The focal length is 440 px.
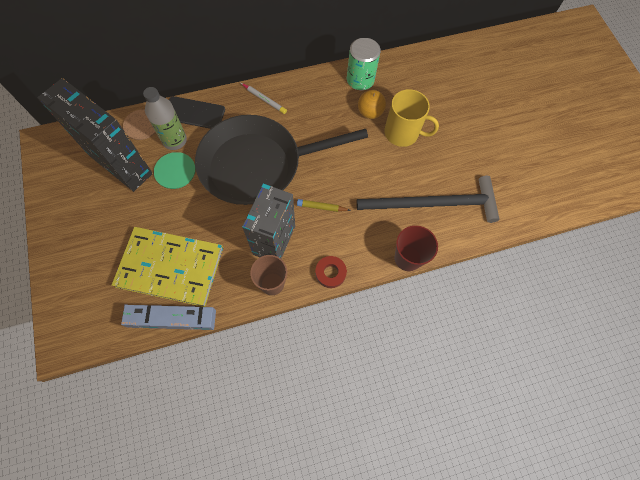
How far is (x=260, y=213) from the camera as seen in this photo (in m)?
0.834

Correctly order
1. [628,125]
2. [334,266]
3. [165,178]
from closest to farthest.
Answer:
[334,266], [165,178], [628,125]

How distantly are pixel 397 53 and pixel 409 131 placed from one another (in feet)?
0.988

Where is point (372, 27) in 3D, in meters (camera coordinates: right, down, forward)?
(0.151, -0.610, 1.258)

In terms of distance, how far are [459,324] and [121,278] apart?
127.4 centimetres

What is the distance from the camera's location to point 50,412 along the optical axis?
5.173 ft

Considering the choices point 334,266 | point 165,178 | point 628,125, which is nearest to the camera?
point 334,266

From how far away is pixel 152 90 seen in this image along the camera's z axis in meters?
0.921

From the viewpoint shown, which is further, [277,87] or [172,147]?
[277,87]

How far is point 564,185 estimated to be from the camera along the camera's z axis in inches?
41.80

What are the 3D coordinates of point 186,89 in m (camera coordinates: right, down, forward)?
(-0.387, -0.436, 1.270)

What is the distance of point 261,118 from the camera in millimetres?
1059

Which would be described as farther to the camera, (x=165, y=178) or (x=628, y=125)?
(x=628, y=125)

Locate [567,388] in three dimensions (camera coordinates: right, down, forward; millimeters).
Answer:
(930, 558, 1647)

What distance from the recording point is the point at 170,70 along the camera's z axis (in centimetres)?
118.9

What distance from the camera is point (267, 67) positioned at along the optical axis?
128.3cm

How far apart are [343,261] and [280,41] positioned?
65.7cm

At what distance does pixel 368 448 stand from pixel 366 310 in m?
0.495

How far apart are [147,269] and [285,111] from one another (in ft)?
1.669

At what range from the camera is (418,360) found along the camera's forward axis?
1670 millimetres

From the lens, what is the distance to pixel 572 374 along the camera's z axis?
1.665 metres

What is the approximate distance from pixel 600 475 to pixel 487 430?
410 millimetres
